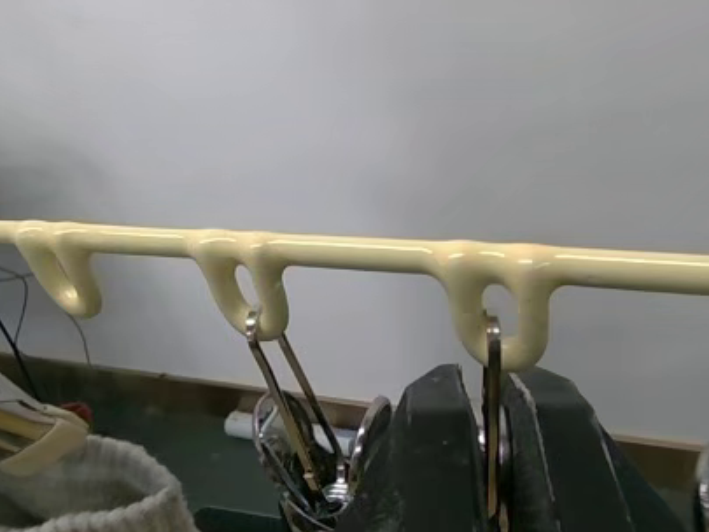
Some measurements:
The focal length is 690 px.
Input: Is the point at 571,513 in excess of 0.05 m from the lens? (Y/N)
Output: Y
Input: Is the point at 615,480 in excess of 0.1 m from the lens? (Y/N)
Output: N
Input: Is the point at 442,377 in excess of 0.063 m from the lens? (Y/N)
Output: Y
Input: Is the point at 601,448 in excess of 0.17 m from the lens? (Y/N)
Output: N
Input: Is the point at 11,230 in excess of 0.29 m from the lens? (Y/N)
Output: N
